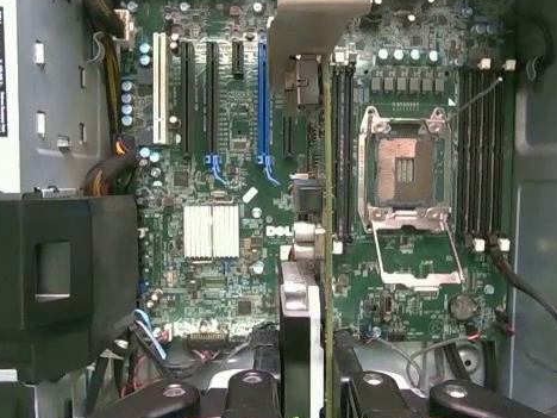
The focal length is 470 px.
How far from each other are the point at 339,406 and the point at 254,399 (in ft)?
0.09

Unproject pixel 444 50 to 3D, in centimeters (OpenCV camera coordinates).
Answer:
(13.6, -12.9, 38.0)

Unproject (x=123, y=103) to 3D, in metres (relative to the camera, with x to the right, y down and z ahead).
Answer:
(-0.124, -0.085, 0.372)

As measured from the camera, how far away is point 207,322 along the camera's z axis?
0.39 m

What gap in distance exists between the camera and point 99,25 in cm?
32.1

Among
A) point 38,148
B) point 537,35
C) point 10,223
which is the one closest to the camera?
point 10,223

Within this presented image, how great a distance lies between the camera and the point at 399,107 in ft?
1.25

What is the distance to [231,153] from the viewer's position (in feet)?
1.25

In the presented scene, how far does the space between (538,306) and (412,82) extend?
0.650ft

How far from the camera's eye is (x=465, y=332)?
1.299 feet

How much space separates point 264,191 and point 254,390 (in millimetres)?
285

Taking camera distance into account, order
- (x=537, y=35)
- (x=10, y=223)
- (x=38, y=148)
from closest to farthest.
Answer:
(x=10, y=223), (x=38, y=148), (x=537, y=35)

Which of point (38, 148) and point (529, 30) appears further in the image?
point (529, 30)

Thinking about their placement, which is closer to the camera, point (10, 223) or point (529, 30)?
point (10, 223)

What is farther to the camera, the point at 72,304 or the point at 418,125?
the point at 418,125

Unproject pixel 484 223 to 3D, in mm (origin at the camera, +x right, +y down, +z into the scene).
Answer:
(171, 12, 387)

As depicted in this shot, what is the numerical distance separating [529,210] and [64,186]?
34.1 centimetres

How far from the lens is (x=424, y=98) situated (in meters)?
0.38

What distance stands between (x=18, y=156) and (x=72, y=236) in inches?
1.99

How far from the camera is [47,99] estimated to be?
0.27 meters

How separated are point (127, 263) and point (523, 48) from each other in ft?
1.15

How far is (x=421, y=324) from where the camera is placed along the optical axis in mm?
395

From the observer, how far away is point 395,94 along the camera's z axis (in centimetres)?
38.1
